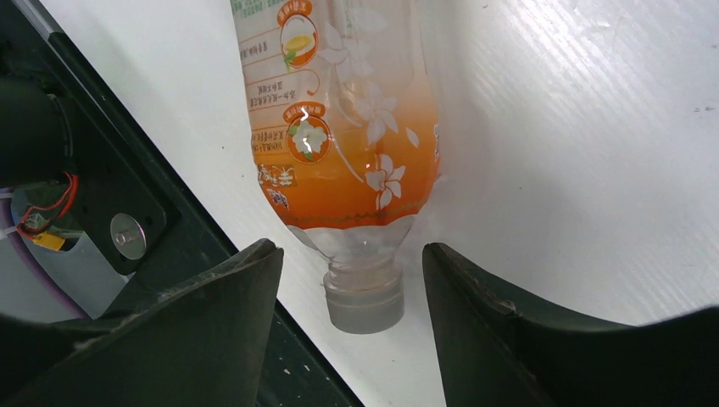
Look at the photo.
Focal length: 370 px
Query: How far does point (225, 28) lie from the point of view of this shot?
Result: 0.176m
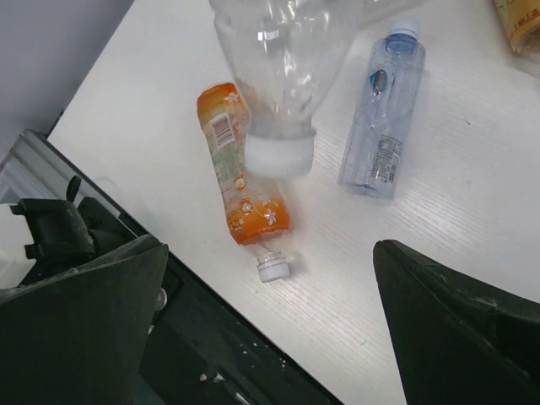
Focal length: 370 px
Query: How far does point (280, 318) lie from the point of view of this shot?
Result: 0.393m
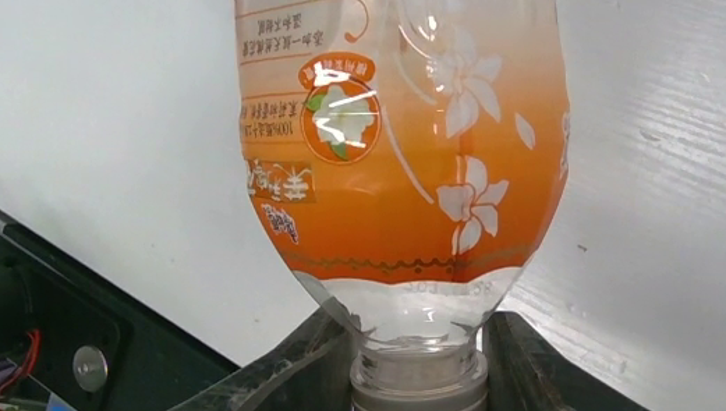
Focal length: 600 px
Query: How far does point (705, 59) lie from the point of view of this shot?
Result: 0.244m
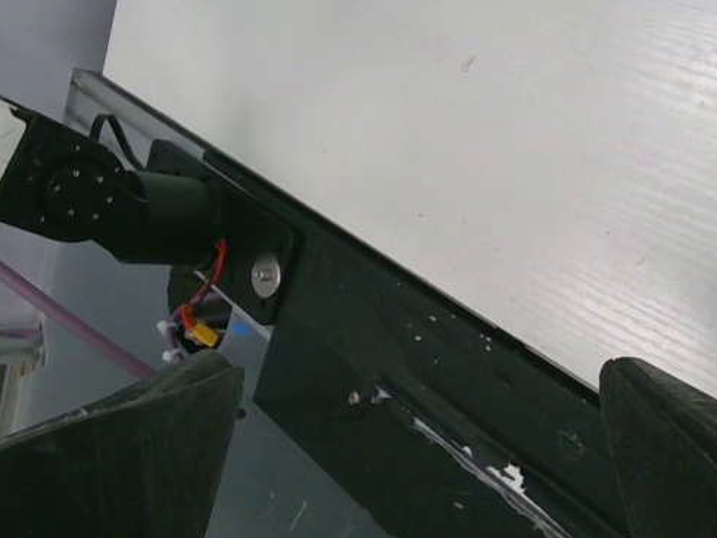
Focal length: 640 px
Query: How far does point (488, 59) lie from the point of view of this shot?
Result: 0.313m
